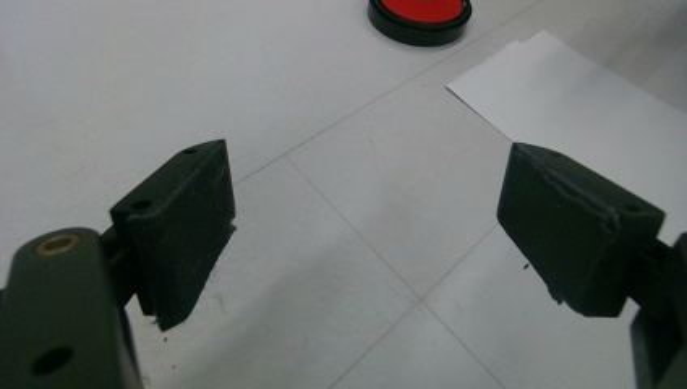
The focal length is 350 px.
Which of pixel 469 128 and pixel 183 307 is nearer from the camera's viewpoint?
pixel 183 307

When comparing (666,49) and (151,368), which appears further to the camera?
(666,49)

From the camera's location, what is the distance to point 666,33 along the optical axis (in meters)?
0.26

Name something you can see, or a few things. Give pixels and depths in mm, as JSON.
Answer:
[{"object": "disc", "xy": [420, 18], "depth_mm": 222}, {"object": "sheet", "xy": [569, 98], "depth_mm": 212}]

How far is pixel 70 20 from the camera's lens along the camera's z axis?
214 mm

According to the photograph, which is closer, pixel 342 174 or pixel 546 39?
pixel 342 174

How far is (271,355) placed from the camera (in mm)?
126

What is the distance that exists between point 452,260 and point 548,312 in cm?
4.2

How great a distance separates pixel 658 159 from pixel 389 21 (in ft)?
0.56

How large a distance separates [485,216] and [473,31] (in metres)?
0.15

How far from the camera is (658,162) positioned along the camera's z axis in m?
0.19

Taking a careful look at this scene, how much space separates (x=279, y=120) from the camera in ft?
0.61

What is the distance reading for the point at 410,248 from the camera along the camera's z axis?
0.15 metres

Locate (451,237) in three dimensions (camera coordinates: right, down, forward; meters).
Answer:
(0.048, 0.019, 0.157)

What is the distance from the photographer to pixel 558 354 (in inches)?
5.28

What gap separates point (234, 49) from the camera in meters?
0.21

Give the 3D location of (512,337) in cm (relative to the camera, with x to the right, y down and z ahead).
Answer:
(6.6, 5.6, 13.6)

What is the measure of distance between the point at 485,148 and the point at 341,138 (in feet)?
0.25
